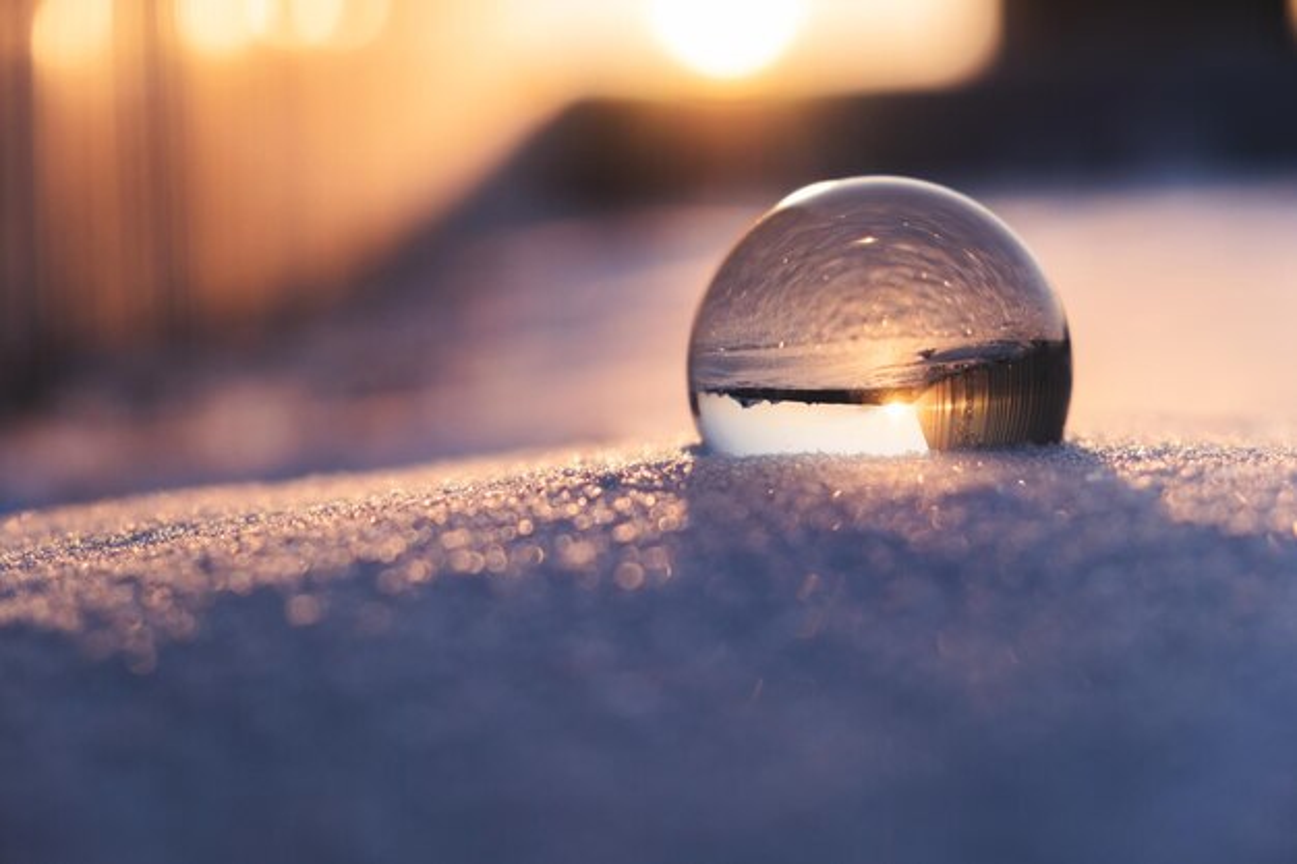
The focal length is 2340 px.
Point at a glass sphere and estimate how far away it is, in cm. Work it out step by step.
Location: (879, 330)
Edges: (693, 334), (1065, 326)
Span in pixels = sqrt((1065 - 693)^2 + (334 - 326)^2) = 372 px
Actual span: about 7.9 cm
Distance = focal length * actual span / span in pixels = 2340 * 7.9 / 372 = 49.7 cm
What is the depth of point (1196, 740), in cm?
36.7
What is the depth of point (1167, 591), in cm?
40.8
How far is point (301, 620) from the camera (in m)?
0.41
